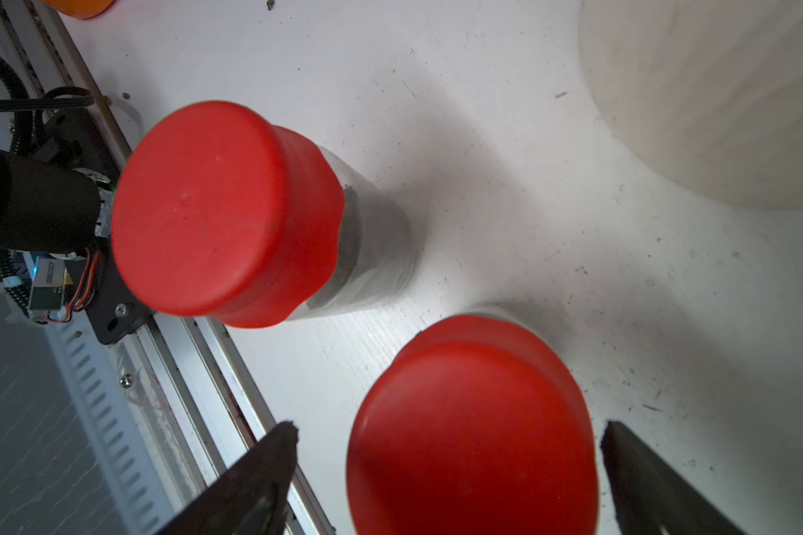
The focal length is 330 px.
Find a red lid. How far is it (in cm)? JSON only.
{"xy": [472, 449], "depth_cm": 8.2}
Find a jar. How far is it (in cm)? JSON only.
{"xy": [259, 236], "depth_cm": 9.6}
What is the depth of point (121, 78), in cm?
29.8
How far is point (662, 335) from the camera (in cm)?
19.5
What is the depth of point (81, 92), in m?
0.291
